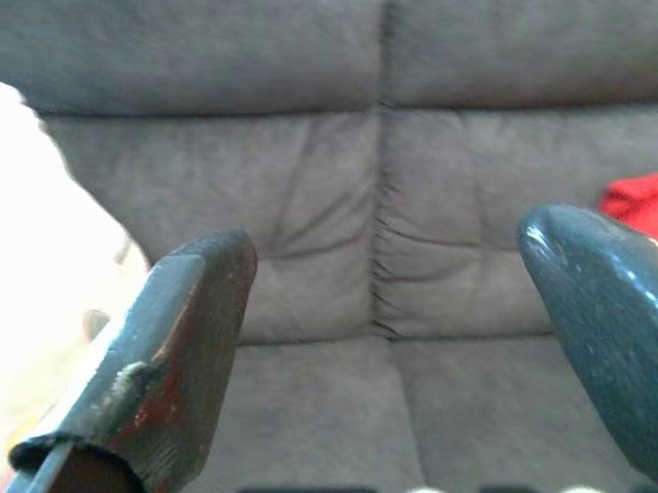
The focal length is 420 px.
<question>How far from the camera would you say pixel [208, 206] is?</question>
<answer>Pixel [208, 206] sits about 53.1 centimetres away.</answer>
<question>depth from camera for pixel [43, 156]</question>
<answer>The camera is 41.6 centimetres from pixel [43, 156].</answer>
<question>Estimate, in the real 3D scene, the distance from pixel [208, 206] to pixel [191, 313].</question>
<answer>I get 48.9 centimetres.</answer>
<question>Could you work out the distance between pixel [412, 16] and pixel [43, 156]?</question>
<answer>The distance is about 43.1 centimetres.</answer>
<question>How far away does pixel [486, 393] sit from the point where this was shot?</question>
<answer>The camera is 50.5 centimetres from pixel [486, 393].</answer>
<question>Let me know the depth of pixel [412, 16].</question>
<answer>Maybe 49.3 centimetres.</answer>
